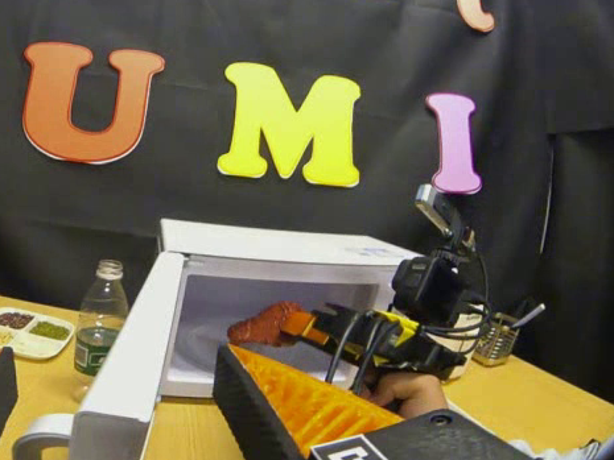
**In terms of distance to the camera, which is greater: pixel (340, 458) or the divided plate at (23, 331)? Tell me briefly.**
It would be the divided plate at (23, 331).

**How far from the camera would you say pixel (98, 363) is? Tell me briefly.**
Roughly 424 mm from the viewpoint.

**Report the depth value at the bottle at (101, 314). Tell me briefly.**
The depth is 422 mm.

**Answer this for the image: pixel (267, 157) closer to the camera than pixel (345, 289)?**
No

